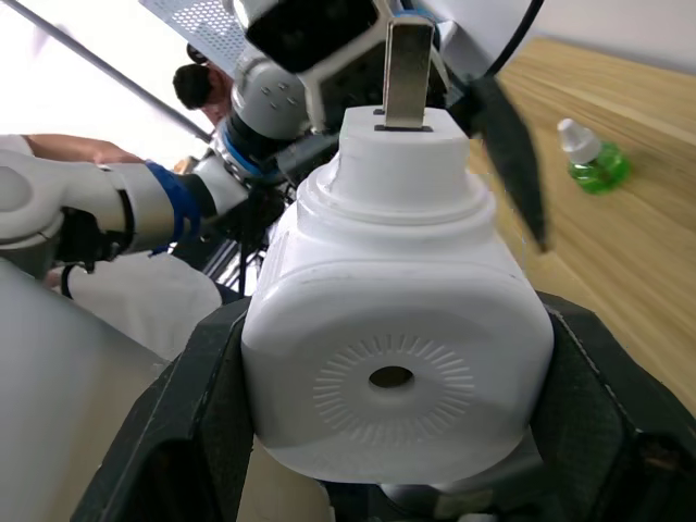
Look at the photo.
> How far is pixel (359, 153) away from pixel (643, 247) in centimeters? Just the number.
33.9
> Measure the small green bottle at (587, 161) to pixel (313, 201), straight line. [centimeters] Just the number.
37.8
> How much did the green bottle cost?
I can't tell its price from the photo.
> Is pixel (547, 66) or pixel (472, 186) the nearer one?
pixel (472, 186)
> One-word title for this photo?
Robotics
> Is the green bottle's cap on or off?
On
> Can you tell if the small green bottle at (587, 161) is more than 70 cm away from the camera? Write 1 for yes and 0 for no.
0
